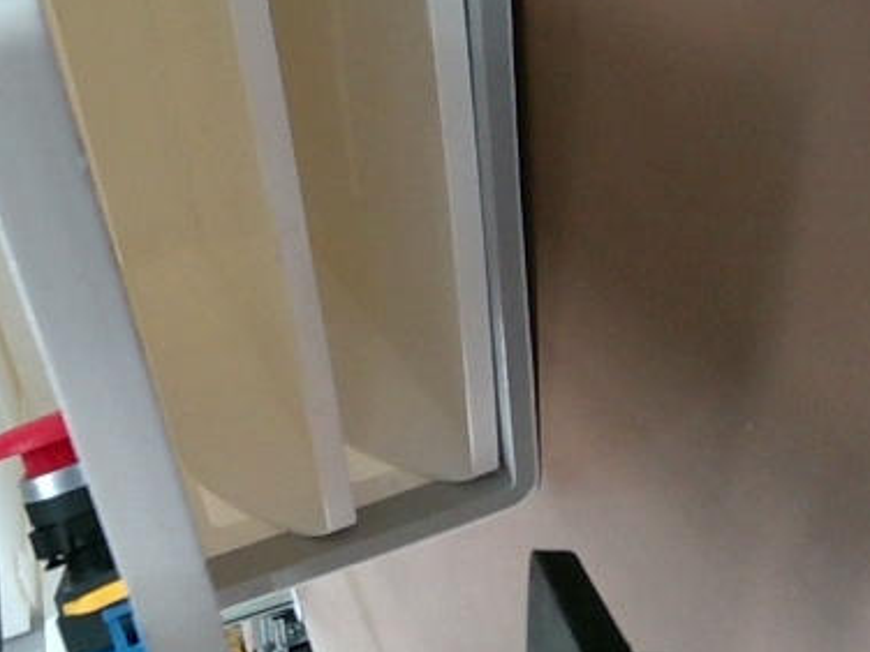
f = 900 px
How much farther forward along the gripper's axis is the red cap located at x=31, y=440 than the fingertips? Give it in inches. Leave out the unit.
3
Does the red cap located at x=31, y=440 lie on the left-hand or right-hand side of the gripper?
left
